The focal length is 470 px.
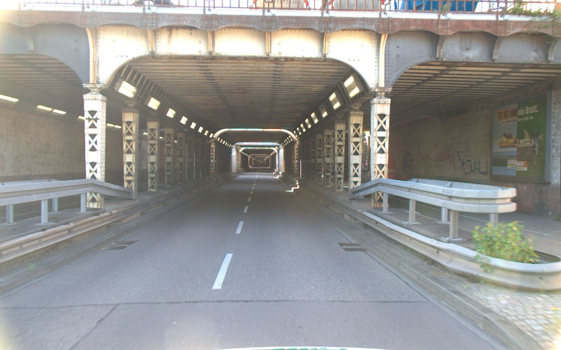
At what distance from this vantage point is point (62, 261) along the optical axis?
8.37m

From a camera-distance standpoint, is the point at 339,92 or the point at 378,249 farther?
the point at 339,92

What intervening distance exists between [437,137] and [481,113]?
16.5 ft

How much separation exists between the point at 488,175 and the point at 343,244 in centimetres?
1129

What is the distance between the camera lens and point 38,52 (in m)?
12.6

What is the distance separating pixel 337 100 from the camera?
58.0 feet

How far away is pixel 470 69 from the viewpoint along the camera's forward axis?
1440 cm

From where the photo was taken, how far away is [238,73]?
15.4m

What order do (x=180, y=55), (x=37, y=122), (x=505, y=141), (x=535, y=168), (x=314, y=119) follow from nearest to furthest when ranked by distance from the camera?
(x=180, y=55) → (x=535, y=168) → (x=505, y=141) → (x=37, y=122) → (x=314, y=119)

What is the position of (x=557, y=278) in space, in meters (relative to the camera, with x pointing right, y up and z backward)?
(3.35, -1.25, -5.80)

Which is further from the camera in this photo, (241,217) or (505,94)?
(505,94)

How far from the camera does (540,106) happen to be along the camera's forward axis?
15.7 meters

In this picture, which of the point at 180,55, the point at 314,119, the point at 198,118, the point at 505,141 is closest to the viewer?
the point at 180,55

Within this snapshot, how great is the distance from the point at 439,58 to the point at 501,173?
7.26 metres

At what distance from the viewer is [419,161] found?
28.2 m

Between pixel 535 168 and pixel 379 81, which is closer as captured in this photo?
pixel 379 81

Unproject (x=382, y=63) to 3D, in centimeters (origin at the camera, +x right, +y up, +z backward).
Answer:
(268, 286, -1301)

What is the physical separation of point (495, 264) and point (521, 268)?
1.07 feet

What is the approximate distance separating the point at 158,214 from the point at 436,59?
10183 mm

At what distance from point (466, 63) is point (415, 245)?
7.23m

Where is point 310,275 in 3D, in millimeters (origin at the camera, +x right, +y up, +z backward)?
(400, -1538, -7371)

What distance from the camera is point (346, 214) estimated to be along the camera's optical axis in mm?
15599

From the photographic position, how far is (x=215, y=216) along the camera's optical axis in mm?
16833
